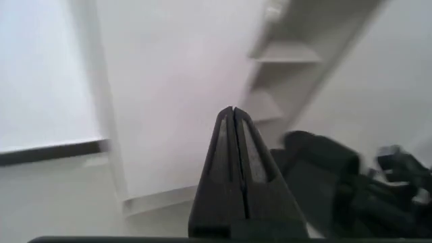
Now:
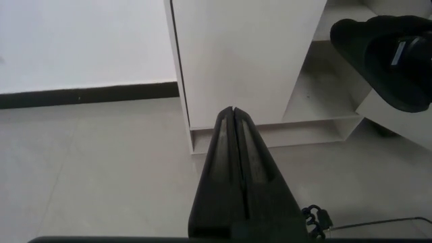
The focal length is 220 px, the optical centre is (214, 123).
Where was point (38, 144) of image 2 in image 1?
out of view
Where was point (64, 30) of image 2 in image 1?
out of view
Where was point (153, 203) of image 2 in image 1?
out of view
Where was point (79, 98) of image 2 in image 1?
out of view
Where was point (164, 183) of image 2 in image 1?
out of view
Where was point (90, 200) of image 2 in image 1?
out of view
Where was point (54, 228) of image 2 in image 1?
out of view
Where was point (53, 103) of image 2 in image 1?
out of view
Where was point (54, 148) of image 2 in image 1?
out of view
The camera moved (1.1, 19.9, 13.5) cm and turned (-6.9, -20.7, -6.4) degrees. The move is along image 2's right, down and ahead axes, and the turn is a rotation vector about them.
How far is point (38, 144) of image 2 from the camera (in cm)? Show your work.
Same point in image 1: out of view, so can't triangulate
Estimated depth ~ 74.3 cm
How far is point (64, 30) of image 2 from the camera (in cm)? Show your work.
Same point in image 1: out of view, so can't triangulate
Estimated depth ~ 64.5 cm
